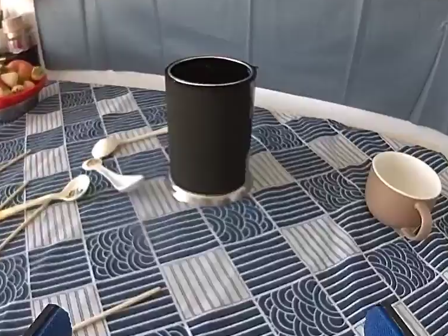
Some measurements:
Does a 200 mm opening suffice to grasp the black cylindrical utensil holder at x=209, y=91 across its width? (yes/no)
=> yes
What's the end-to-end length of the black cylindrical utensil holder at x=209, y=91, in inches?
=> The true length of the black cylindrical utensil holder at x=209, y=91, not its pixel size, is 7.2 in.
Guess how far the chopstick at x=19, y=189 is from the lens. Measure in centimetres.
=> From the lens, the chopstick at x=19, y=189 is about 48.3 cm away.
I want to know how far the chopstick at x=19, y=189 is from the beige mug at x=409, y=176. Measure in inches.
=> Taking depth into account, the chopstick at x=19, y=189 and the beige mug at x=409, y=176 are 21.8 in apart.
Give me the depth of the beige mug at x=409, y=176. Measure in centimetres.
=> Relative to the camera, the beige mug at x=409, y=176 sits at a depth of 44.1 cm.
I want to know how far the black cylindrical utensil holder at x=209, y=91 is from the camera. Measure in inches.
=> In camera coordinates, the black cylindrical utensil holder at x=209, y=91 has a depth of 14.5 in.
